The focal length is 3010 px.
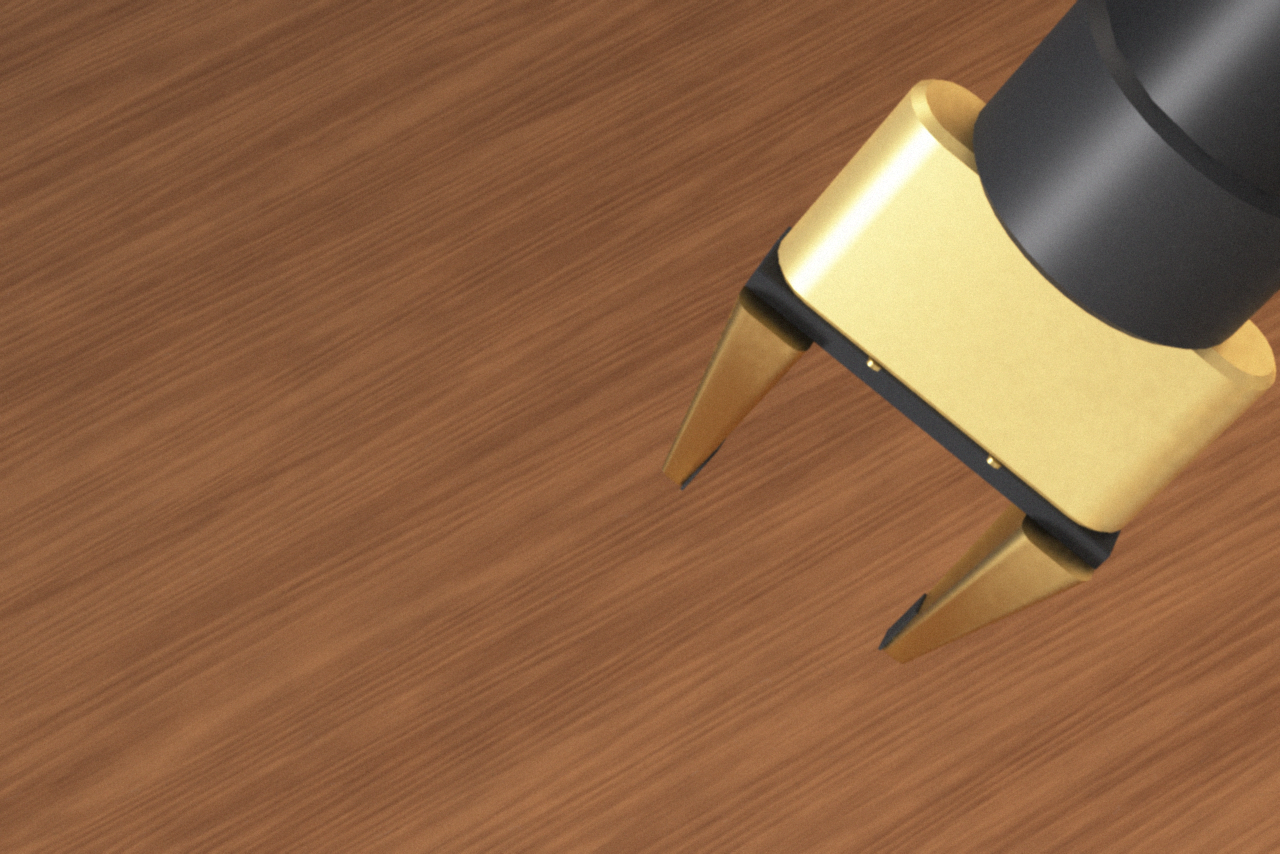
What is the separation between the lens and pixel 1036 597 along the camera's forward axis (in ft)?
2.191

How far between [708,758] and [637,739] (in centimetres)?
4.9

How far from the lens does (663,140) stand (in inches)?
88.36

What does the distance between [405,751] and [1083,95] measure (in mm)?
1330

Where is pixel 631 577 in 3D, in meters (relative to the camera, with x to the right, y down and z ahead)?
(-0.005, 0.097, 1.941)

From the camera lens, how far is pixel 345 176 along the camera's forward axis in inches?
90.03

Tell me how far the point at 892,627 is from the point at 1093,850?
1.055m

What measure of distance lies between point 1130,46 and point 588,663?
52.53 inches

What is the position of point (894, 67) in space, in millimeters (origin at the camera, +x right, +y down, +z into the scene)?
(191, -269, 2253)

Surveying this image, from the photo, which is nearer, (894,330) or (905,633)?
(894,330)

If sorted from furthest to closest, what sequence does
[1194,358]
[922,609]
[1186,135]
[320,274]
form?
[320,274]
[922,609]
[1194,358]
[1186,135]

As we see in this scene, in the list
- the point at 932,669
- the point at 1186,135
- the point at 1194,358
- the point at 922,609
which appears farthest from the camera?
the point at 932,669

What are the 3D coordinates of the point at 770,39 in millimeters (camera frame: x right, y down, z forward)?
(100, -297, 2305)

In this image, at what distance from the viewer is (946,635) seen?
69.0cm

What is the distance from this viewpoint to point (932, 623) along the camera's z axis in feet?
2.262

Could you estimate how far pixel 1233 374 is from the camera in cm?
62.8

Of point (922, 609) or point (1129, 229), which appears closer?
point (1129, 229)

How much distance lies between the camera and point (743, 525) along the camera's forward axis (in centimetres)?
195.4

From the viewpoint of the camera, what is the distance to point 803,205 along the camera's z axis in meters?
2.163

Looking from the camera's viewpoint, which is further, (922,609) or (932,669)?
(932,669)

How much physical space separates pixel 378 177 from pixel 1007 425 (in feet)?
5.448

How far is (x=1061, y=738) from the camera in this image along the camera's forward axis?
1784mm

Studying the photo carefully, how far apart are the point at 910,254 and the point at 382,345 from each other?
1523mm
